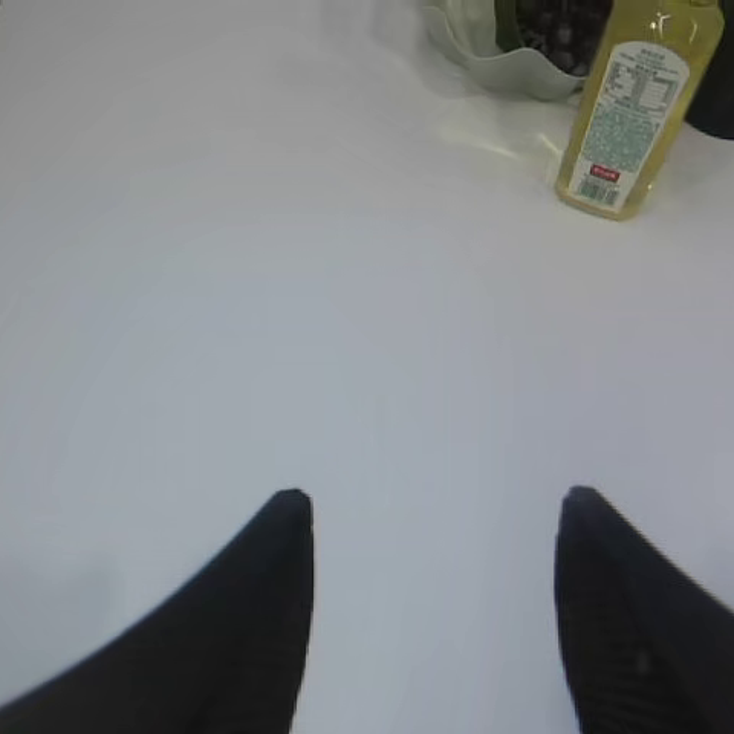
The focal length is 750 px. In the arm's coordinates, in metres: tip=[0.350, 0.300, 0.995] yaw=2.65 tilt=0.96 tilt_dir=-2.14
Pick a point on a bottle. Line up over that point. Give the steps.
Bottle: pixel (633, 109)
Spot straight below the gripper: (361, 732)
Error right in the image ≈ 0.134 m
Error up in the image ≈ 0.313 m
Image right, in the arm's axes = (cos(yaw), sin(yaw)) = (cos(2.65), sin(2.65)) = (-0.882, 0.472)
Image up, in the arm's axes = (-sin(yaw), cos(yaw)) = (-0.472, -0.882)
Move = error right · image right + error up · image up = 0.134 · (-0.882, 0.472) + 0.313 · (-0.472, -0.882) = (-0.266, -0.213) m
New position = tip + move = (0.350, 0.300) + (-0.266, -0.213) = (0.084, 0.087) m
Length of the move = √((-0.266)² + (-0.213)²) = 0.341 m
Lined up already (within 0.02 m)? 0.341 ≥ 0.02, so no
